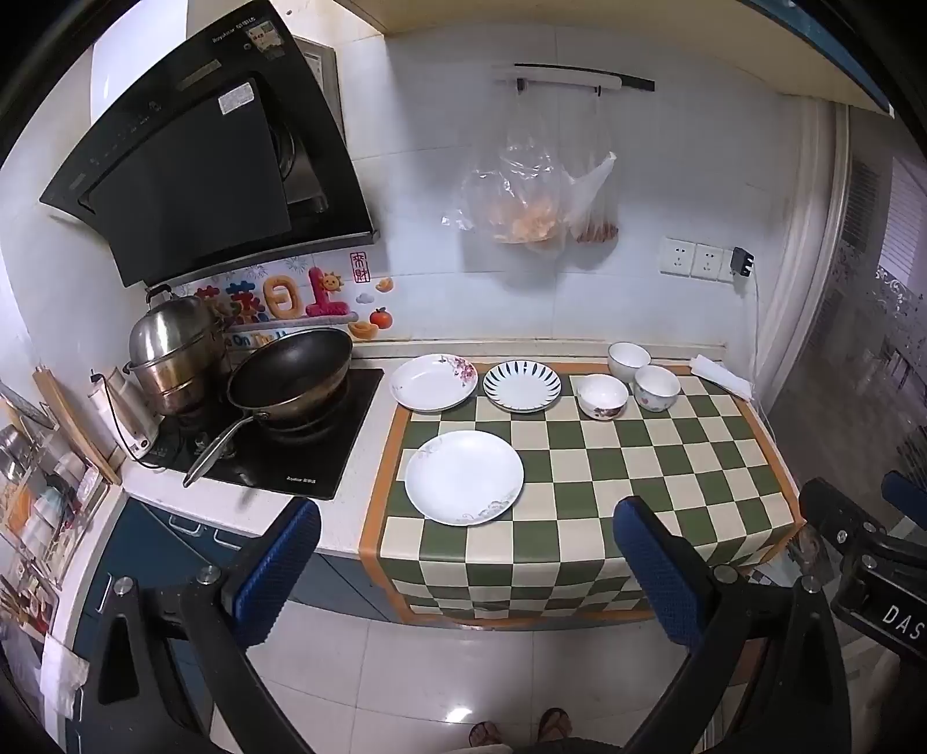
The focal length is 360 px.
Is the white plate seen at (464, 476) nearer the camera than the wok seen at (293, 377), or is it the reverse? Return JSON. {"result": "white plate"}
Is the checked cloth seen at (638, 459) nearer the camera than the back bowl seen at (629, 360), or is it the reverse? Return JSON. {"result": "checked cloth"}
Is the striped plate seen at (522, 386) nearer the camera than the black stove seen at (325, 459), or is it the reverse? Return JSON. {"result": "black stove"}
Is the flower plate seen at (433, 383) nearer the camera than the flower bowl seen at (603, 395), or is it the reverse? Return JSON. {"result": "flower bowl"}
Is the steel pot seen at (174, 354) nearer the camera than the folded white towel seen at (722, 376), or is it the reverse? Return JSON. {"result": "steel pot"}
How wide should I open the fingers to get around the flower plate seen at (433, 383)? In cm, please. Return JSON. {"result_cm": 20.4}
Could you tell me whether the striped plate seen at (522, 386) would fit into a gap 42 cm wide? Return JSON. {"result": true}
